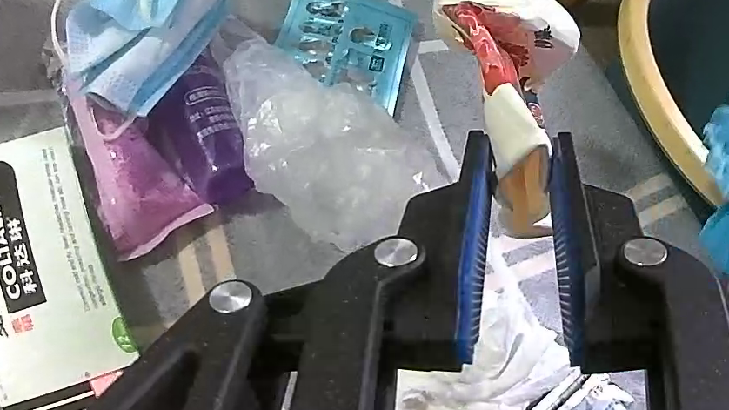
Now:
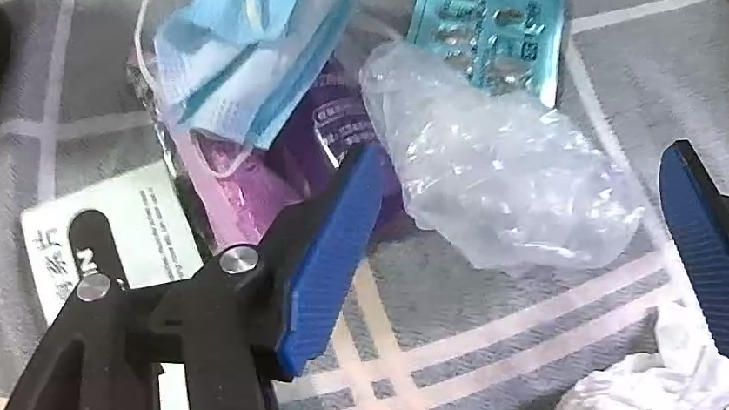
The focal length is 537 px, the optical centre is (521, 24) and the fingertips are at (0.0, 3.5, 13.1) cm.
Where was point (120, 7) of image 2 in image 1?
[40, 0]
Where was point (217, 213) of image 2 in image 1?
[102, 171]
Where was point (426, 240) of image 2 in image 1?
[274, 215]
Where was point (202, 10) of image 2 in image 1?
[105, 0]
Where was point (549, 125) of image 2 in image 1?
[368, 112]
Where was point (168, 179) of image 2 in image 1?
[66, 143]
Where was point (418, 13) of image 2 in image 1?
[285, 27]
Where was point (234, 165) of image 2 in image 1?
[118, 131]
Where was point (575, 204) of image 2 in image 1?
[389, 184]
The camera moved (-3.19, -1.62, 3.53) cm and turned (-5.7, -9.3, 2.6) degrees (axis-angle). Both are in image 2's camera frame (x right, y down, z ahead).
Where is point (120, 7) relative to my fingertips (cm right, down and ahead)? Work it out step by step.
Same point in image 1: (40, 0)
Lens distortion: too large to triangulate
Depth ≈ 20.4 cm
Right of the camera ≈ -19.2 cm
Down from the camera ≈ -0.8 cm
Offset = (right, down, depth) - fingertips = (-19.2, -0.8, 20.4) - (0.0, 3.5, 13.1) = (-19.2, -4.3, 7.3) cm
Between the fingers? no
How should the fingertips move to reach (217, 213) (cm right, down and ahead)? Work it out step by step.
Same point in image 1: (102, 171)
Lens distortion: too large to triangulate
Depth ≈ 15.2 cm
Right of the camera ≈ -10.2 cm
Down from the camera ≈ 6.4 cm
Offset = (right, down, depth) - fingertips = (-10.2, 6.4, 15.2) - (0.0, 3.5, 13.1) = (-10.2, 2.9, 2.1) cm
Between the fingers? no
